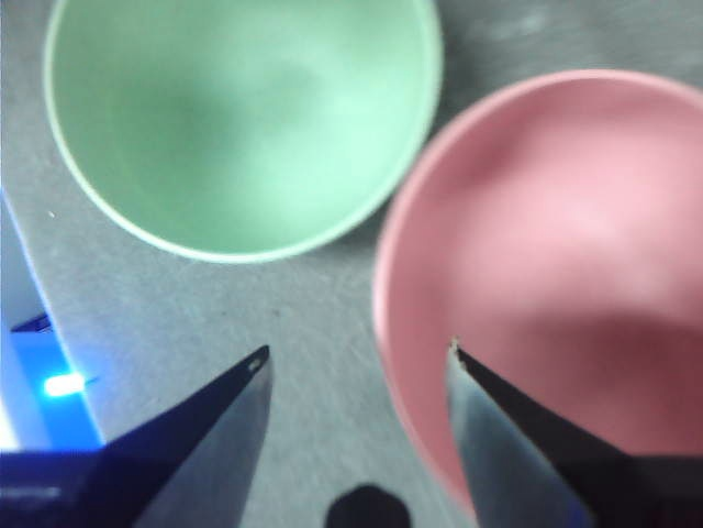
### Horizontally in the photo, is the path from the green bowl at 237,109 to the red bowl at 559,253 to the right or to the left?
Right.

### Is the red bowl at 559,253 down or up from the green bowl at 237,109, going by the image?
Down.

